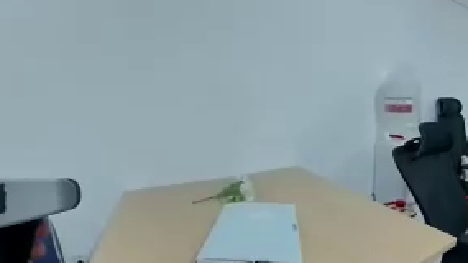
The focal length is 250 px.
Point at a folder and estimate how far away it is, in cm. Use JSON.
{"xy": [252, 234], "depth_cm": 62.4}
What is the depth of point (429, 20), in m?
1.717
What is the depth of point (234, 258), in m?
0.519
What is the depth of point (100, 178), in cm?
112.3
